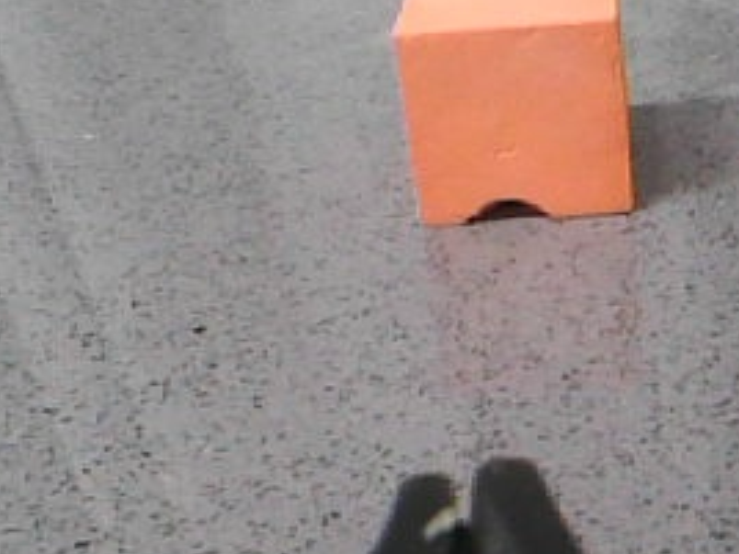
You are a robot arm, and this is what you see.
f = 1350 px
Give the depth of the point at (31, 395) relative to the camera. The camera is 34.4 cm from the point at (31, 395).
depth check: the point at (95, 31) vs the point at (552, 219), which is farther The more distant is the point at (95, 31).
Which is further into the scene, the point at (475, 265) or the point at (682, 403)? The point at (475, 265) is the more distant one.
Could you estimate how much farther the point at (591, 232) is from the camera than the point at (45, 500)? My estimate is 6.6 cm.
